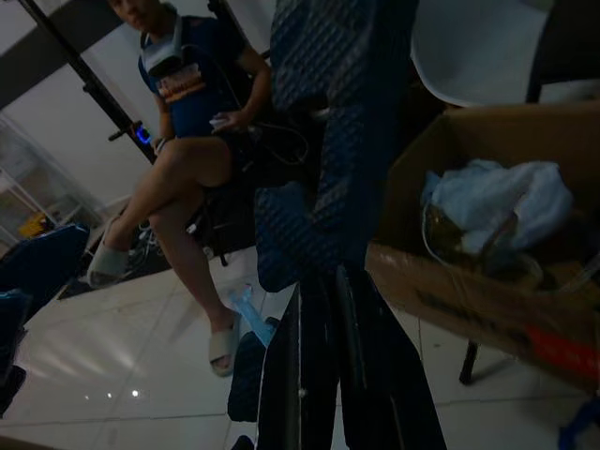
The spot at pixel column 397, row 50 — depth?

around 4.2 in

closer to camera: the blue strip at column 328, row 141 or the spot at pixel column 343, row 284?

the spot at pixel column 343, row 284

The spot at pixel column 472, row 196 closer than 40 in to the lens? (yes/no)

yes

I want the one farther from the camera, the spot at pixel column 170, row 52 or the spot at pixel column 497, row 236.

the spot at pixel column 170, row 52

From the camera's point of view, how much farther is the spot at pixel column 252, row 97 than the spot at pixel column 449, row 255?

around 29.4 in

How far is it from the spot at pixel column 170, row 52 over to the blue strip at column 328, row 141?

around 52.6 in

